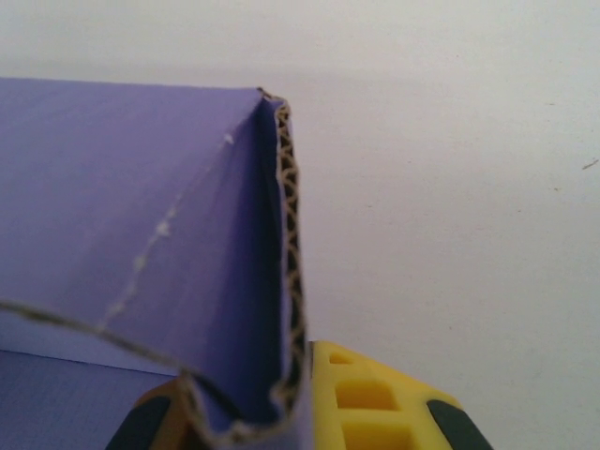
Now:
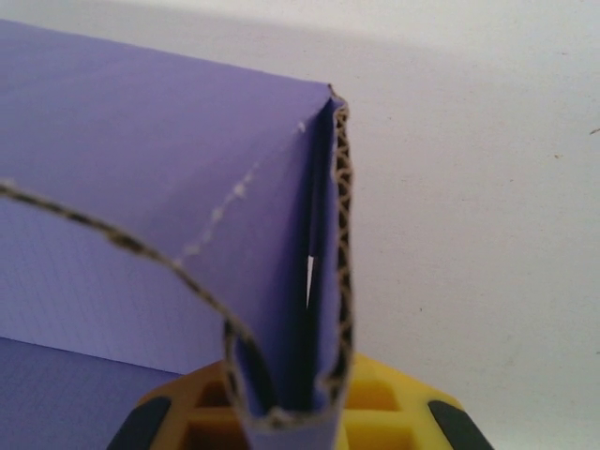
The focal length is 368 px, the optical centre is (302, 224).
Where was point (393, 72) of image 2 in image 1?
[408, 124]
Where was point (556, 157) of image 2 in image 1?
[556, 189]
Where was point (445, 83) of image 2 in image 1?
[454, 131]
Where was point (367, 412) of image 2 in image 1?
on the gripper
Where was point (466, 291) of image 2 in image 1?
[489, 309]
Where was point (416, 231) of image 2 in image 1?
[440, 257]
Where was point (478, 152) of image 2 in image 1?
[488, 187]
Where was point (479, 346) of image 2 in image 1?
[506, 360]
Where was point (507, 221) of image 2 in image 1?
[519, 246]
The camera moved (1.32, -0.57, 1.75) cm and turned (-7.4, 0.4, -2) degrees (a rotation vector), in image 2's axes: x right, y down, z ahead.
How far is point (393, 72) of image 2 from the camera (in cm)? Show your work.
Same point in image 1: (408, 124)
Lens distortion: small
Without the rotation = (408, 124) rotated by (7.4, -0.4, 2) degrees = (414, 75)
Disparity in x = 414 - 393 = 21 px
Pixels from centre = 414 - 302 = 112 px
Depth = (focal length · move right - pixels from centre · move ahead) / disparity = (368 · 1.32 - 112 · 1.75) / 21 = (485.76 - 196) / 21 = 289.76 / 21 = 13.8 cm
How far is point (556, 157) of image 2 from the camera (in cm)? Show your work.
Same point in image 1: (556, 189)
Lens distortion: small
Without the rotation = (556, 189) rotated by (7.4, -0.4, 2) degrees = (559, 150)
Disparity in y = 150 - 157 = -7 px, too small to triangulate
Depth ≈ 12.7 cm
